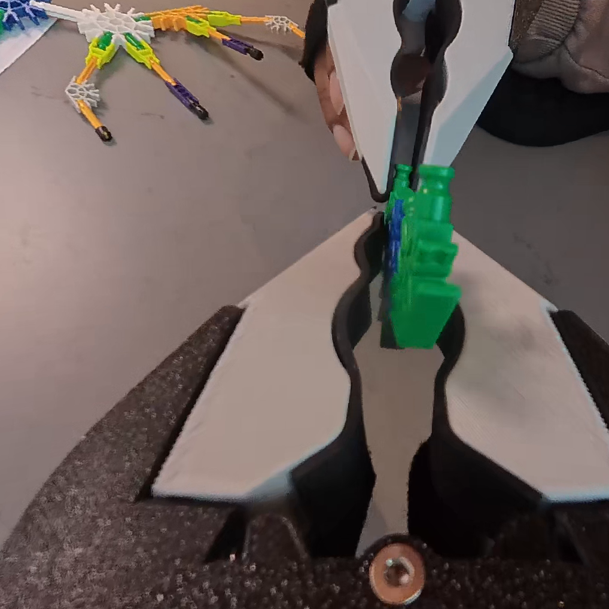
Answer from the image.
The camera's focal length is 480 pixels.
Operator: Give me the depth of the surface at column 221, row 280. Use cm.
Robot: It's 22.2 cm away.
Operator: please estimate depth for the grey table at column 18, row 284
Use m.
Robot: 0.215 m, roughly.
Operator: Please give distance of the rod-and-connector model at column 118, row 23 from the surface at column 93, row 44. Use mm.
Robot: Best guess: 27 mm.
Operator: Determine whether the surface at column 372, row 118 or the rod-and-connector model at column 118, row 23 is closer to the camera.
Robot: The surface at column 372, row 118 is closer.
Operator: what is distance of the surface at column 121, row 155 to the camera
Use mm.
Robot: Looks like 254 mm.
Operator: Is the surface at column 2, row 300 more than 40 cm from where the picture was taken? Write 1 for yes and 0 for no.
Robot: 0
